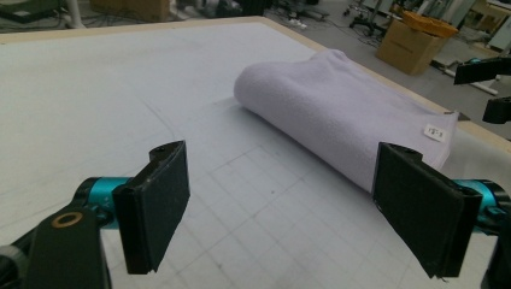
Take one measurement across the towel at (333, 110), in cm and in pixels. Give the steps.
True size ≈ 18.5 cm
Edges: (249, 66), (440, 166)
Size in the image = √((440 − 249)² + (166 − 66)²) = 216 px
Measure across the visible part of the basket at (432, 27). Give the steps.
True size ≈ 46.5 cm
Edges: (403, 18), (455, 33)
Size in the image = √((455 − 403)² + (33 − 18)²) = 54 px
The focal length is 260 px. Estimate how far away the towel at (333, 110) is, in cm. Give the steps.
Distance = focal length × true size ÷ size in the image = 260 × 18.5 ÷ 216 = 22.3 cm
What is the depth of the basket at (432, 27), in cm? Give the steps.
Distance = focal length × true size ÷ size in the image = 260 × 46.5 ÷ 54 = 223.9 cm
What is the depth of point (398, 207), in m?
0.09
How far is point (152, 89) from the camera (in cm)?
26.7
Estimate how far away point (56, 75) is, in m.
0.25
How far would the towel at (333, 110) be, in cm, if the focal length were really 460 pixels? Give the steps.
Distance = focal length × true size ÷ size in the image = 460 × 18.5 ÷ 216 = 39.4 cm
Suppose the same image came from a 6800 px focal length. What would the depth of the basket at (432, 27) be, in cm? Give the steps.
Distance = focal length × true size ÷ size in the image = 6800 × 46.5 ÷ 54 = 5855.6 cm
